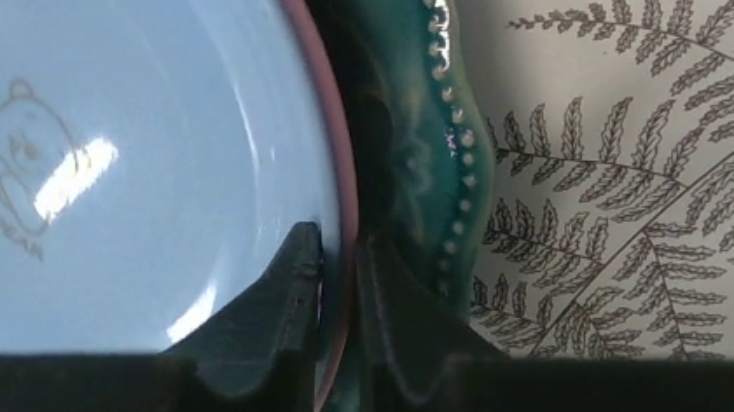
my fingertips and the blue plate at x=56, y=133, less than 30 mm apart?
No
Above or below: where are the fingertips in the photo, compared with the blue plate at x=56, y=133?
Below
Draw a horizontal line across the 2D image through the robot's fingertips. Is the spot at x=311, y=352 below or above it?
Below
